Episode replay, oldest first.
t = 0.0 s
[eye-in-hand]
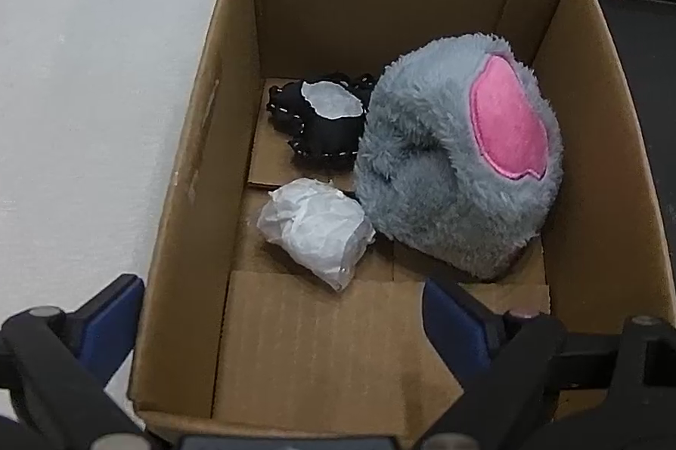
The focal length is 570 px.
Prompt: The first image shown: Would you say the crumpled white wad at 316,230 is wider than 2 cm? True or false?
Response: True

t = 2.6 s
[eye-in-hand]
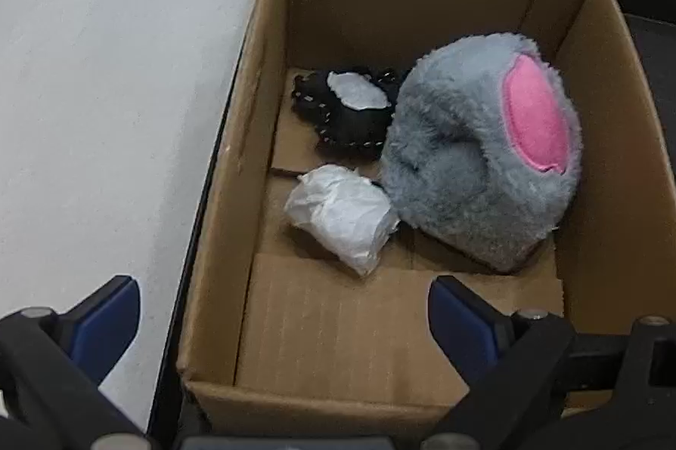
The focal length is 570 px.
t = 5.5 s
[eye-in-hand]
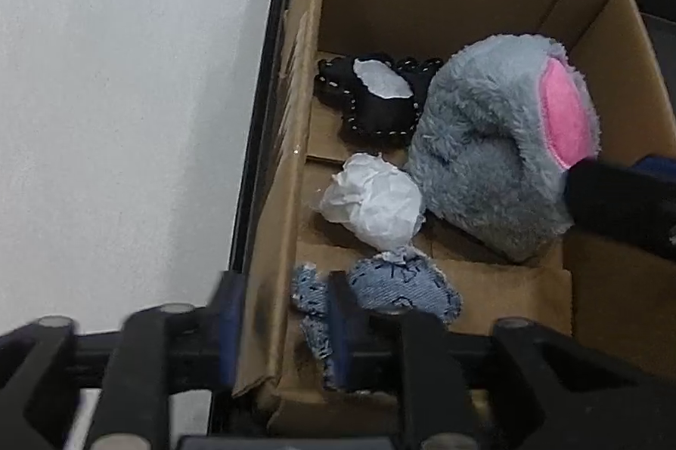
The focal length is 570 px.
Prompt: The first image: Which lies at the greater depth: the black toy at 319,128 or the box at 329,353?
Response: The black toy

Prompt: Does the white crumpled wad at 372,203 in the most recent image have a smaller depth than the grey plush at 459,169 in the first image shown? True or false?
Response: False

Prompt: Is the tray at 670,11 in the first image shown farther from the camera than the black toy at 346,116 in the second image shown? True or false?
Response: True

